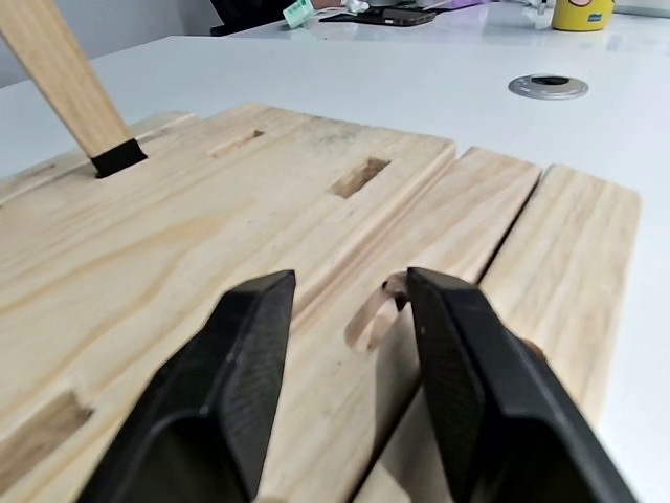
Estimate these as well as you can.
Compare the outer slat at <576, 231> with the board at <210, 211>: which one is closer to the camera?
The outer slat, by the look of it.
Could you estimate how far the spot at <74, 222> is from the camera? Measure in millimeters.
That's 149 mm.
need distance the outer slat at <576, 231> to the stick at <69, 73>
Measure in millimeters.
Roughly 242 mm.
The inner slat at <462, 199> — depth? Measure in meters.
Close to 0.138 m.
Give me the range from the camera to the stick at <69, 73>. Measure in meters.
Looks like 0.157 m.
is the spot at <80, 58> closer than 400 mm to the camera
Yes
